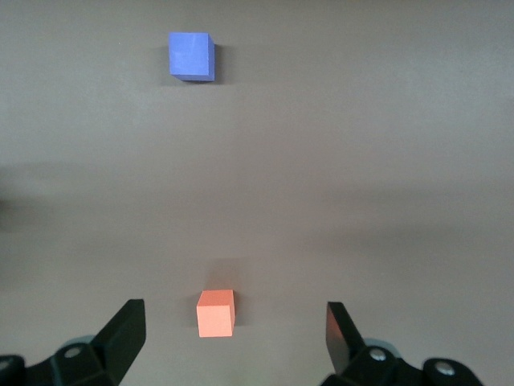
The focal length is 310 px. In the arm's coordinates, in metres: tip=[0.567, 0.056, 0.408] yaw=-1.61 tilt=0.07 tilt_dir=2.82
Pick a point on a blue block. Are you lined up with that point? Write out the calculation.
Blue block: at (191, 48)
Going straight down, the gripper lands at: (255, 185)
Error right in the image: about -0.093 m
Error up in the image: about 0.220 m
Image right, in the arm's axes = (cos(yaw), sin(yaw)) = (cos(-1.61), sin(-1.61)) = (-0.039, -0.999)
Image up, in the arm's axes = (-sin(yaw), cos(yaw)) = (0.999, -0.039)
Move = error right * image right + error up * image up = -0.093 * (-0.039, -0.999) + 0.220 * (0.999, -0.039) = (0.223, 0.084) m
Target = tip + move = (0.567, 0.056) + (0.223, 0.084) = (0.790, 0.140) m
Distance to move = sqrt(0.223^2 + 0.084^2) = 0.238 m
Lined up (within 0.02 m)? 0.238 >= 0.02, so no
